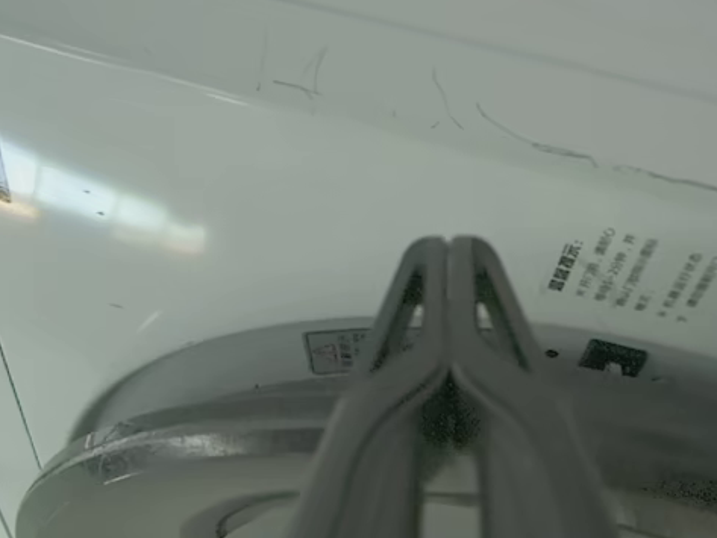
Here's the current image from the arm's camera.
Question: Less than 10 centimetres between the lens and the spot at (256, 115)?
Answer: No

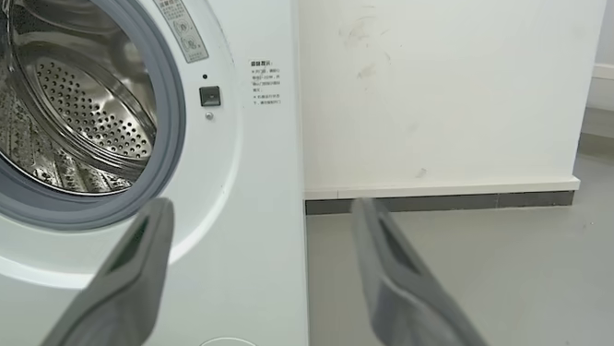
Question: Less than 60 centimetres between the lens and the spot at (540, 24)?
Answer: No

